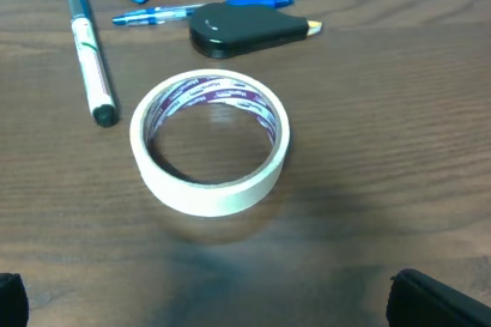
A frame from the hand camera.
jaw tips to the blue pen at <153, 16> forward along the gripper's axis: 25.0 cm
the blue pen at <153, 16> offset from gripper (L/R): 4.0 cm to the left
